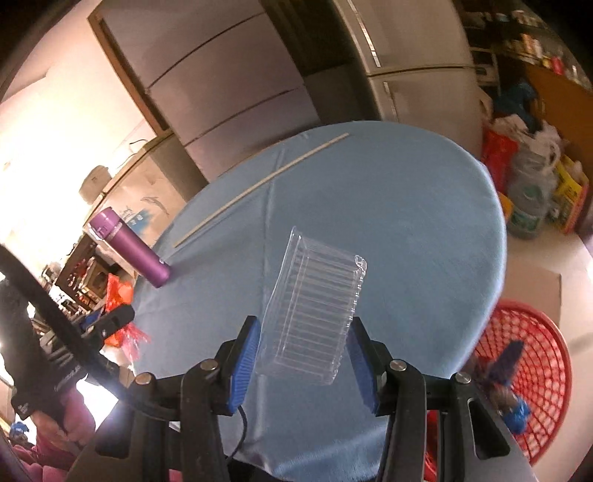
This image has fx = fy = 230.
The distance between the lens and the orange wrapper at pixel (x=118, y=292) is 0.16m.
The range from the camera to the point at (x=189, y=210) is 0.68m.
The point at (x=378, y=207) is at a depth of 0.33m.
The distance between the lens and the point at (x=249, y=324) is 0.11m.
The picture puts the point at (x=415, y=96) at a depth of 0.64m.
